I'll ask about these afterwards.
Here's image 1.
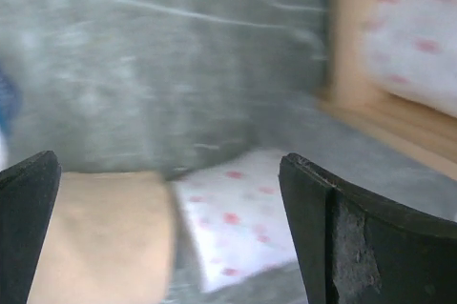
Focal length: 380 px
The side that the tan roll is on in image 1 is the left.
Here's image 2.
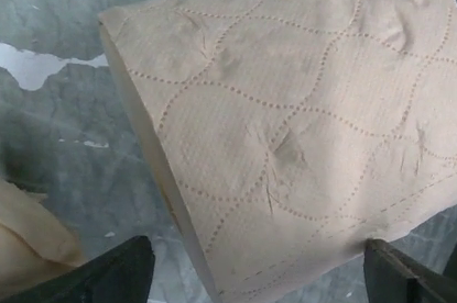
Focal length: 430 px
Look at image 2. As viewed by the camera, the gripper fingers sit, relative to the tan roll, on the left.
